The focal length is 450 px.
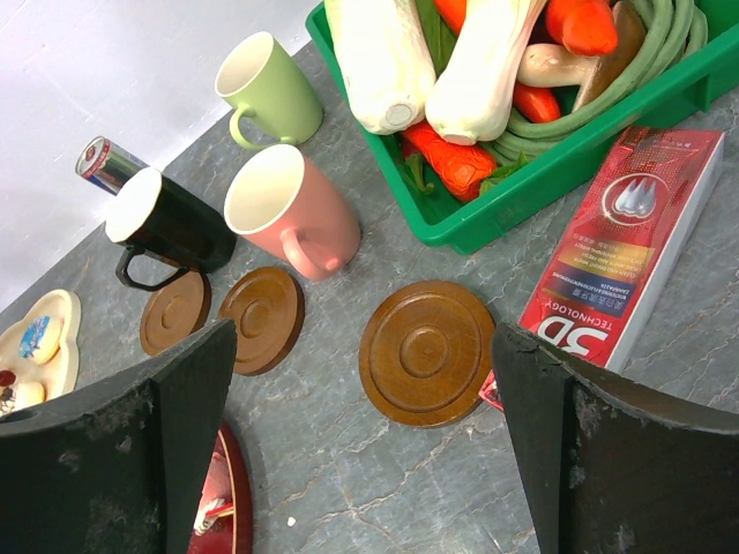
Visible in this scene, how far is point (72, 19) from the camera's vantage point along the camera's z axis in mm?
549

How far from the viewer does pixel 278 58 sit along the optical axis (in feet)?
1.479

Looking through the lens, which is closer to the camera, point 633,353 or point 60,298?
point 633,353

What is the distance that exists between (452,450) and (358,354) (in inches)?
4.02

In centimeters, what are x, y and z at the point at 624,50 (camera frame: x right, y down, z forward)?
(15.9, -14.2, 27.7)

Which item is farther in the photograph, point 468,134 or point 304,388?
point 304,388

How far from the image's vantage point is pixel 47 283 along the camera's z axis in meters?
0.762

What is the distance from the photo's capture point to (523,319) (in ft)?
0.889

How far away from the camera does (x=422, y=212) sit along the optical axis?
0.322m

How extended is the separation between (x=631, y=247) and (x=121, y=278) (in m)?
0.427

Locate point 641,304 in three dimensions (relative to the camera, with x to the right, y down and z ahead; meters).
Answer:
(0.147, 0.014, 0.240)

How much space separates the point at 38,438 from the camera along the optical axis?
0.202 feet

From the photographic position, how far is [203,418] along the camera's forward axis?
4.78 inches

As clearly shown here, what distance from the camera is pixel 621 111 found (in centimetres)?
26.6

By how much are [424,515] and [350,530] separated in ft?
0.191

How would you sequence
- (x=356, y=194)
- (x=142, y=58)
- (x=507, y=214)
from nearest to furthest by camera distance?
(x=507, y=214), (x=356, y=194), (x=142, y=58)

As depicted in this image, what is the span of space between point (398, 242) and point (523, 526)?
0.230 m

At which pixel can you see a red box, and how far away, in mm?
[624, 231], 259 mm
